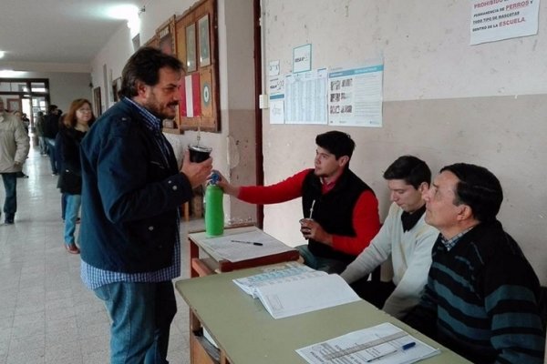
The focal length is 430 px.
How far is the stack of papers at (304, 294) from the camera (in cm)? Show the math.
Opposite edges: (232, 280), (361, 299)
True size parallel to the image plane ≈ 36.7 cm
Apparent size = √((361 - 232)² + (299 - 280)²) = 130 px
Depth = focal length × true size / apparent size = 430 × 36.7 / 130 = 121.4 cm
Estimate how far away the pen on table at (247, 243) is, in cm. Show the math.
Opposite edges: (230, 240), (263, 244)
True size parallel to the image plane ≈ 13.1 cm
Apparent size = √((263 - 230)² + (244 - 240)²) = 33 px
Depth = focal length × true size / apparent size = 430 × 13.1 / 33 = 170.7 cm
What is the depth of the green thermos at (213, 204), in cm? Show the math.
Opposite edges: (214, 170), (214, 236)
True size parallel to the image plane ≈ 28.4 cm
Apparent size = 236 - 170 = 66 px
Depth = focal length × true size / apparent size = 430 × 28.4 / 66 = 185.0 cm
